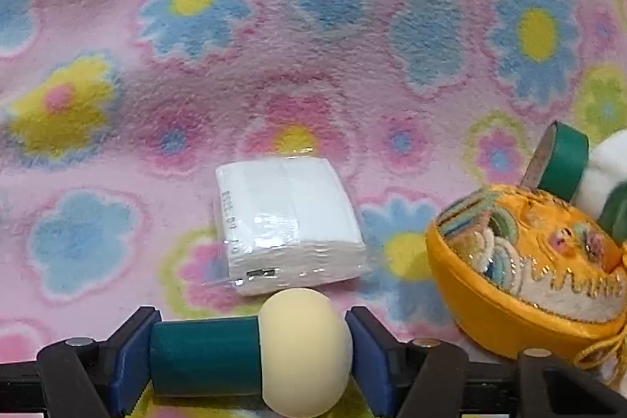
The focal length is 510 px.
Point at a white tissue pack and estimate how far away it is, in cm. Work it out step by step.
Pixel: (290, 226)
Endpoints: (220, 234), (354, 211)
Apparent size = √((354 − 220)² + (234 − 211)²) = 136 px
True size ≈ 5.0 cm
Depth = focal length × true size ÷ apparent size = 510 × 5.0 ÷ 136 = 18.8 cm
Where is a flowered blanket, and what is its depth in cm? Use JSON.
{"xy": [184, 28], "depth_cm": 23.4}
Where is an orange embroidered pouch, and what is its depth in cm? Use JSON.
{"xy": [532, 274], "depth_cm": 12.8}
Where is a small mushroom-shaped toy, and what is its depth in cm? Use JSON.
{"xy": [300, 356], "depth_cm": 12.2}
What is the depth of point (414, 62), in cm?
24.6
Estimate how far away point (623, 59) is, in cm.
24.5
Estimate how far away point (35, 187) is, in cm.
21.5
